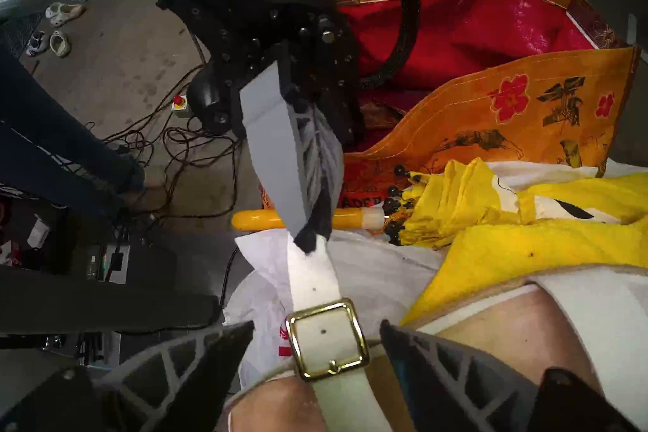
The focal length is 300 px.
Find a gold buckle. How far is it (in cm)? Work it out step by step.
Location: (336, 368)
Endpoints: (292, 350), (361, 330)
Size in pixels = √((361 − 292)² + (350 − 330)²) = 72 px
Physical size ≈ 2.8 cm
Distance = focal length × physical size / size in pixels = 300 × 2.8 / 72 = 11.7 cm
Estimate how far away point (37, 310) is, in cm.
40.0
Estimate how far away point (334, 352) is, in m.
0.117
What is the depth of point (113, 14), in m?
1.645
